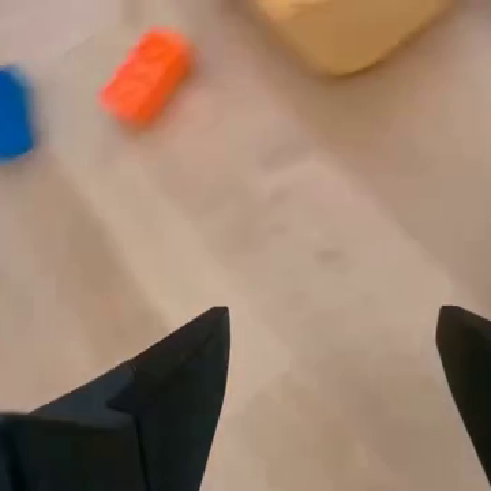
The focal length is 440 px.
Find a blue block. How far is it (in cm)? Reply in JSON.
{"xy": [3, 108], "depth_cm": 30.6}
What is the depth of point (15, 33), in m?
0.353
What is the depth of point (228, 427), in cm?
23.1
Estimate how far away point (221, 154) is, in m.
0.286
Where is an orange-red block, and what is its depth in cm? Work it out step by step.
Location: (135, 94)
Endpoints: (119, 118), (178, 35)
Span in the image = √((178 − 119)² + (118 − 35)²) = 102 px
Real span ≈ 7.0 cm
Depth = focal length × real span ÷ span in the image = 440 × 7.0 ÷ 102 = 30.2 cm
